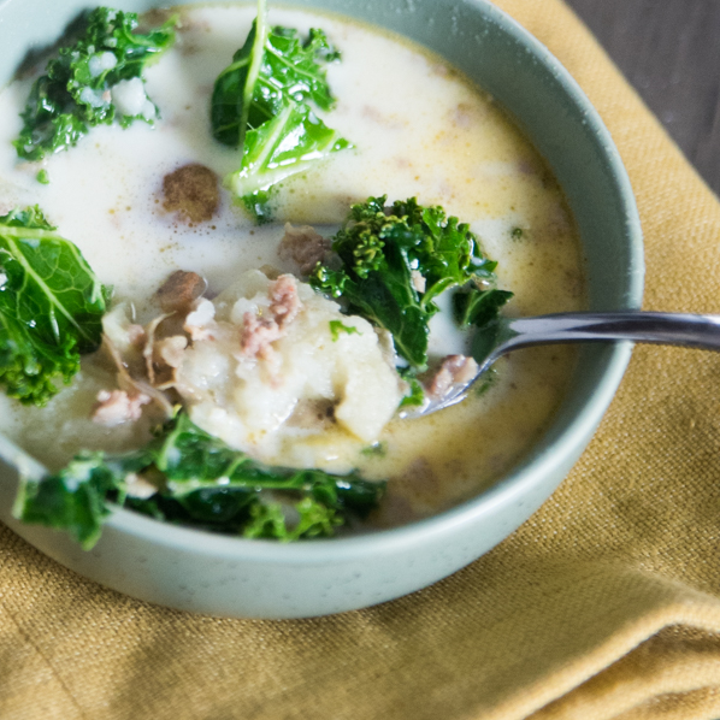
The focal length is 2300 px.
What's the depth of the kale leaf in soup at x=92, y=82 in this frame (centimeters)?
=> ~44.0 cm
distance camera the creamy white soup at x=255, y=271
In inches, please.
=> ~16.7 in
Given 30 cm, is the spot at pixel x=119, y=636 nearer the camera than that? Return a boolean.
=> false
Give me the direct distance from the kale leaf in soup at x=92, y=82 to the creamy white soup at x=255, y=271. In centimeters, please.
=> ~5.0 cm
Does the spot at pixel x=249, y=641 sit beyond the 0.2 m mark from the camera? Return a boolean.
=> true
